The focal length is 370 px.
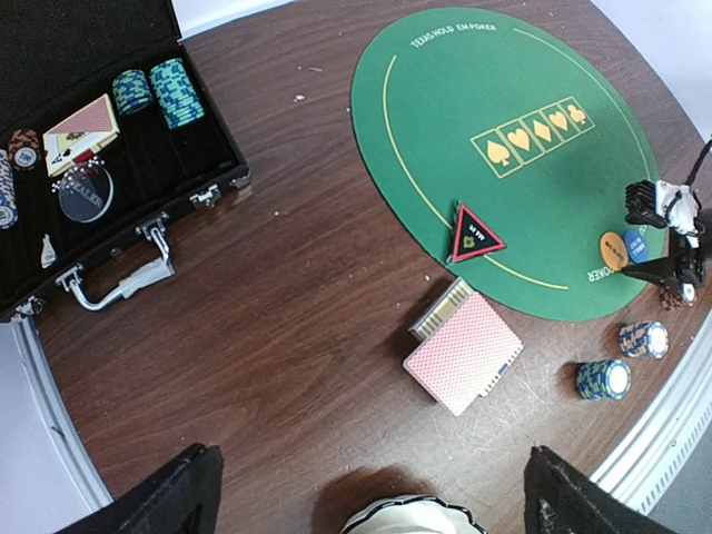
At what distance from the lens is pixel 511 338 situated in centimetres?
30.7

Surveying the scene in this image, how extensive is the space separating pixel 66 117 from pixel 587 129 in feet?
2.187

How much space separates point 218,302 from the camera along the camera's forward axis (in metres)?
0.311

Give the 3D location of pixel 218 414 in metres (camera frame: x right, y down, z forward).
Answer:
(-0.125, 0.116, 0.288)

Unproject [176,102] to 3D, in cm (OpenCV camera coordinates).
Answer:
(-18.8, -17.4, 31.1)

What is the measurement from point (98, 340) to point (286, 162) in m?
0.250

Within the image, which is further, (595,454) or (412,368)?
(595,454)

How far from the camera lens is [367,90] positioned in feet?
1.273

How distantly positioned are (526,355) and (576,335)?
0.072 metres

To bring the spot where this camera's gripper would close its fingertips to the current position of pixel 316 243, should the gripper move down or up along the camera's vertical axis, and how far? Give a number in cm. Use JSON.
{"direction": "up", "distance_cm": 8.5}

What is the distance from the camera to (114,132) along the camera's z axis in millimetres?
304

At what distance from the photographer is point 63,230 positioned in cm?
28.3

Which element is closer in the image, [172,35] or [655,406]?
[172,35]

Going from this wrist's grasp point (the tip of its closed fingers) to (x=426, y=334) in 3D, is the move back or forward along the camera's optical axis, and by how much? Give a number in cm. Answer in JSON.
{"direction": "forward", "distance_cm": 22.1}

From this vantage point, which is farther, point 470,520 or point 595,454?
point 595,454

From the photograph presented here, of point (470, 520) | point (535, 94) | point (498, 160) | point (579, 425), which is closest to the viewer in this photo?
point (470, 520)

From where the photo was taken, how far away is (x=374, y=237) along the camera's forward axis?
34.8 cm

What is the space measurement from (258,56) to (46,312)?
1.208ft

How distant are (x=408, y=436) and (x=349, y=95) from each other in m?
0.356

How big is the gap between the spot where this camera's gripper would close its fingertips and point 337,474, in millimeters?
231

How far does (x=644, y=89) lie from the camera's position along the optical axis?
51.4 cm

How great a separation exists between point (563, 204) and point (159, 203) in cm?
43.0

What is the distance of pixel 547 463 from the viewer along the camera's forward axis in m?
0.080

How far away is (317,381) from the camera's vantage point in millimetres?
309

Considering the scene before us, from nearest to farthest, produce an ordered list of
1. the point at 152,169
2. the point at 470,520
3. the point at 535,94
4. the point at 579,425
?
the point at 470,520 < the point at 152,169 < the point at 579,425 < the point at 535,94

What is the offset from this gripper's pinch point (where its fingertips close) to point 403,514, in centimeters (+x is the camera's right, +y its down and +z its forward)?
(2.8, 12.8, 15.4)

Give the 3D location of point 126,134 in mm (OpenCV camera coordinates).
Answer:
(-248, -149, 314)
